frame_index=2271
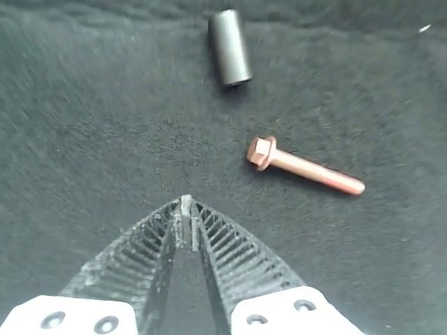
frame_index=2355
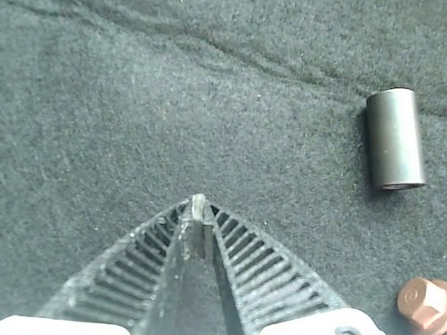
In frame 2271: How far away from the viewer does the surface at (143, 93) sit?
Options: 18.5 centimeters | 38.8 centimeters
18.5 centimeters
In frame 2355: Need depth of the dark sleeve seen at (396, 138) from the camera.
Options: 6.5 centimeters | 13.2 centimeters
13.2 centimeters
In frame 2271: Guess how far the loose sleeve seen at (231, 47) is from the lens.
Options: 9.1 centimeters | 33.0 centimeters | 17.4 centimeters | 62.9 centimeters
17.4 centimeters
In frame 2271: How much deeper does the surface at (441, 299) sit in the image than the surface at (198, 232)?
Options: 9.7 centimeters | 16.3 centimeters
9.7 centimeters
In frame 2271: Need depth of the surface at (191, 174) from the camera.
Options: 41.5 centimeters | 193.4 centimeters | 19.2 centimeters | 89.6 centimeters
19.2 centimeters
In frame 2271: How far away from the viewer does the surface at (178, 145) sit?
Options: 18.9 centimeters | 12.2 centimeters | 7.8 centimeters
18.9 centimeters
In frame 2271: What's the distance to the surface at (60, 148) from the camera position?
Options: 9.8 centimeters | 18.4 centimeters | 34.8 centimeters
18.4 centimeters
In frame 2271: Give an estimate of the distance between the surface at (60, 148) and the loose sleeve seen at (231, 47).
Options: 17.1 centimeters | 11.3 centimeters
11.3 centimeters
